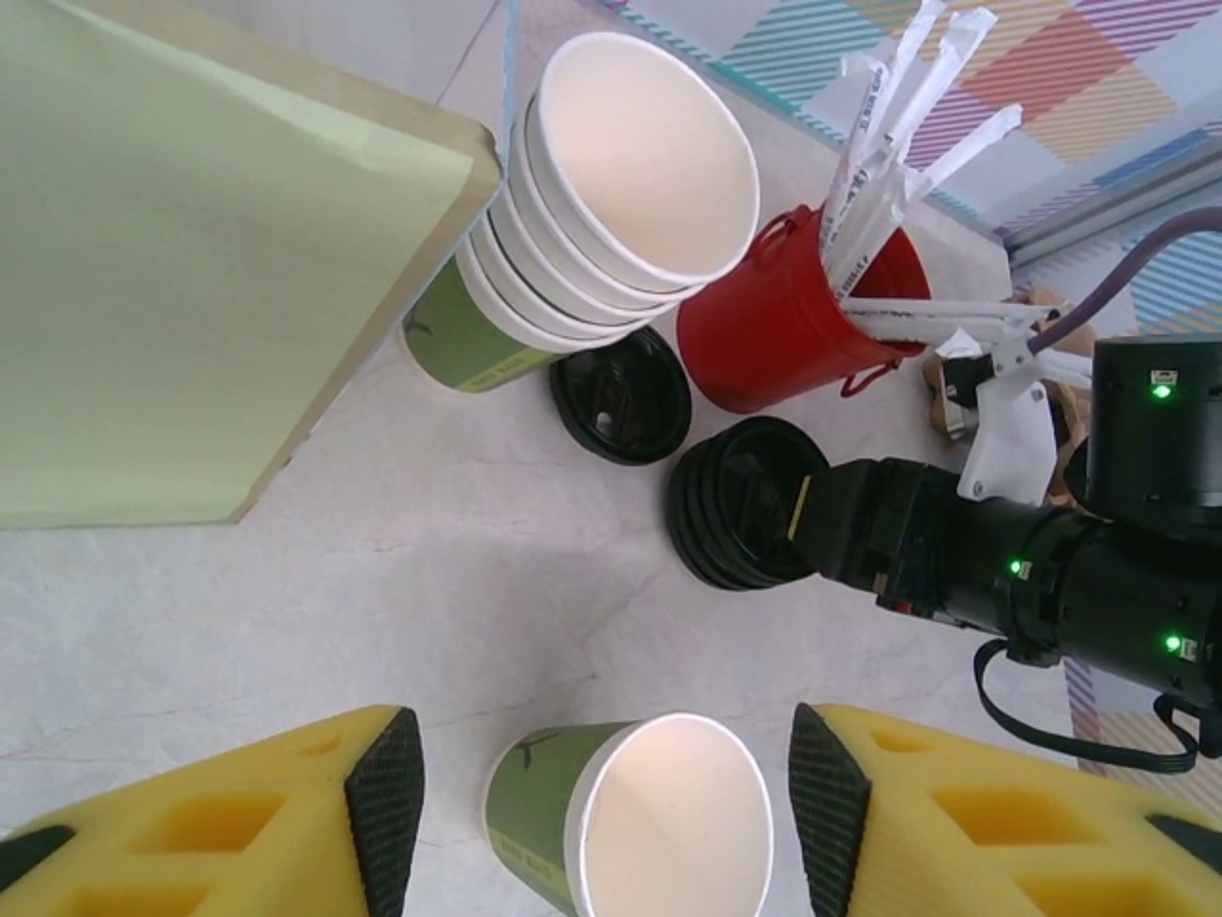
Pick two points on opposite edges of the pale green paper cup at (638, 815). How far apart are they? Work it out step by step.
Actual span ≈ 12.2 cm
Opposite edges: (485, 815), (770, 815)
Span in pixels = 770 − 485 = 285 px
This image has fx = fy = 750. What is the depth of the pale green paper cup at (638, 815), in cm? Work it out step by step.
Depth = focal length × actual span / span in pixels = 750 × 12.2 / 285 = 32.1 cm
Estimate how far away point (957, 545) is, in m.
0.311
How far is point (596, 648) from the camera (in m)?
0.387
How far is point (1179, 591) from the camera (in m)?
0.241
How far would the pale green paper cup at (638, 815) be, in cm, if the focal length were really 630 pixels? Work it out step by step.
Depth = focal length × actual span / span in pixels = 630 × 12.2 / 285 = 27.0 cm
